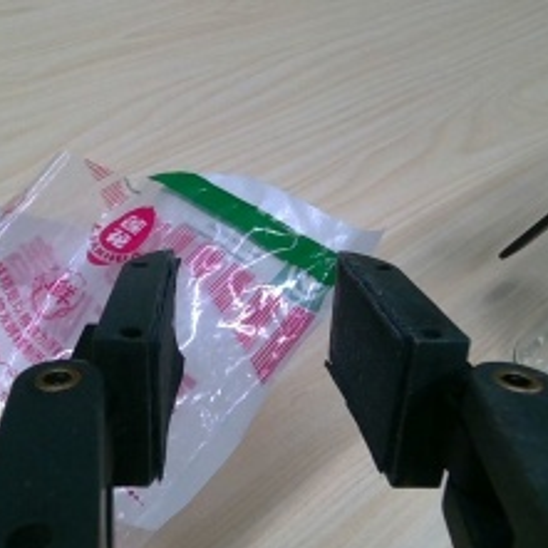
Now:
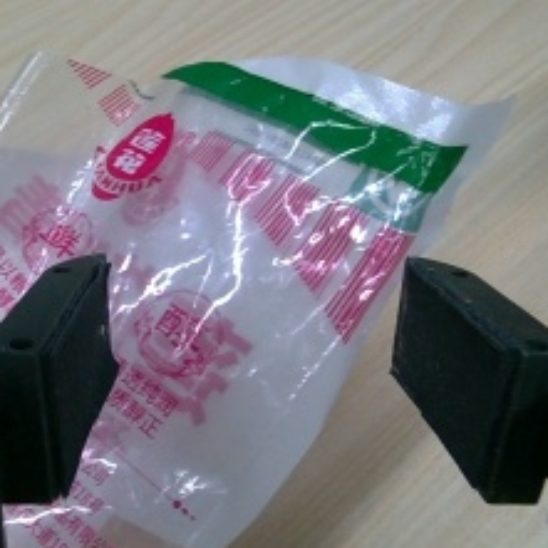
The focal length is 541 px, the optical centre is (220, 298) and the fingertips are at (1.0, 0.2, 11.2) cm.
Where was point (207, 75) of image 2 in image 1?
[183, 182]
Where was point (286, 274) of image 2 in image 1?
[226, 332]
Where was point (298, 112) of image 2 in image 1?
[246, 219]
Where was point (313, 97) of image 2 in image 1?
[257, 209]
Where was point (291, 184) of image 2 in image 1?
[235, 269]
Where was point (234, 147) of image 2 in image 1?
[197, 238]
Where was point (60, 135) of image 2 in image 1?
[70, 212]
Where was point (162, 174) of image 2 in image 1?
[142, 251]
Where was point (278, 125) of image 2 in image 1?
[230, 226]
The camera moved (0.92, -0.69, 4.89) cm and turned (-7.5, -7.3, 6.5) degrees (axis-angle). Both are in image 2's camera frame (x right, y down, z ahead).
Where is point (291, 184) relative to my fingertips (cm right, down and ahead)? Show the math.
Match in image 1: (235, 269)
Lens distortion: small
With the camera's turn undone = (235, 269) rotated by (7.5, 7.3, -6.5) degrees = (298, 191)
Parallax in x = 298 − 291 = 7 px, too small to triangulate
Depth by eye ≈ 12.6 cm
Right of the camera = (x − centre x) × depth ÷ focal length = (291 − 220) × 12.6 ÷ 541 = 1.7 cm
Down from the camera = (y − centre y) × depth ÷ focal length = (184 − 298) × 12.6 ÷ 541 = -2.7 cm
From the fingertips = (right, down, depth) − fingertips = (1.7, -2.7, 12.6) − (1.0, 0.2, 11.2) = (0.7, -2.9, 1.4) cm
Between the fingers? no
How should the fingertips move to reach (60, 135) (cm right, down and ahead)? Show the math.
Match in image 1: (70, 212)
Lens distortion: small
With the camera's turn undone = (70, 212) rotated by (7.5, 7.3, -6.5) degrees = (126, 155)
Parallax in x = 126 − 60 = 66 px
Pixels from centre = 126 − 220 = -94 px
Depth = (focal length × move right − pixels from centre × move ahead) ÷ parallax = (541 × 0.92 − (-94) × 4.89) ÷ 66 = (497.72 − (-459.66)) ÷ 66 = 957.38 ÷ 66 = 14.5 cm
Right of the camera = (x − centre x) × depth ÷ focal length = (60 − 220) × 14.5 ÷ 541 = -4.3 cm
Down from the camera = (y − centre y) × depth ÷ focal length = (135 − 298) × 14.5 ÷ 541 = -4.4 cm
From the fingertips = (right, down, depth) − fingertips = (-4.3, -4.4, 14.5) − (1.0, 0.2, 11.2) = (-5.3, -4.6, 3.3) cm
Between the fingers? no
